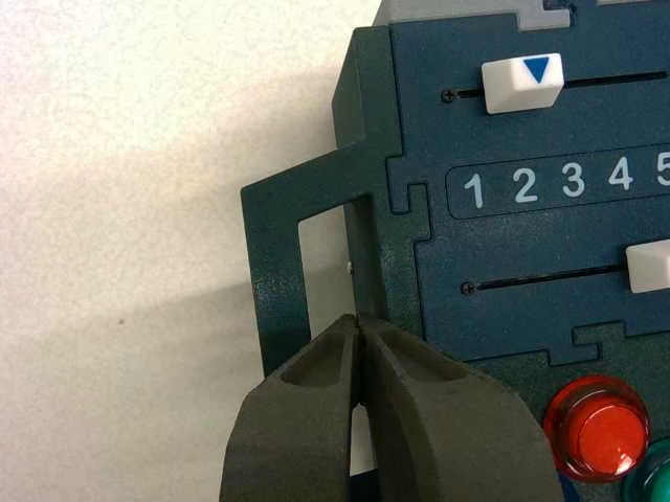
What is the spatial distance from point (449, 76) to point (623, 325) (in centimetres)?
9.1

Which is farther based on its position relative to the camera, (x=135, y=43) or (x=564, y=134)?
(x=135, y=43)

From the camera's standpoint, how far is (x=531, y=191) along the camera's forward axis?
0.13 m

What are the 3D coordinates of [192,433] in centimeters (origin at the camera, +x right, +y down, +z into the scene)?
(-6.7, 8.6, 21.1)

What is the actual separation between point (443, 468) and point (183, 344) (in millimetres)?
164

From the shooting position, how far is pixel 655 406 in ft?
0.46

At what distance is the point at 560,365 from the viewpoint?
137 mm

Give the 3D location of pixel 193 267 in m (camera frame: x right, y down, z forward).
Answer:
(-0.065, 0.007, 0.207)

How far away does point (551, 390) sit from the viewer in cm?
13.7

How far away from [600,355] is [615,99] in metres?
0.08

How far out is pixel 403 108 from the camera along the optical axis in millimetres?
128

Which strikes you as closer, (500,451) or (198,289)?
(500,451)

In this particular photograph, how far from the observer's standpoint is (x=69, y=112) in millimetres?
199

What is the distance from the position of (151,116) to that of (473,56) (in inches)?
5.63

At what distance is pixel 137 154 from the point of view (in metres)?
0.20

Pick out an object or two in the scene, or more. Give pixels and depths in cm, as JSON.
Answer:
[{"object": "handle", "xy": [275, 260], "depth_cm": 12.7}]

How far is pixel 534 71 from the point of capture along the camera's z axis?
0.12 metres

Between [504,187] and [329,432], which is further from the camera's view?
[504,187]
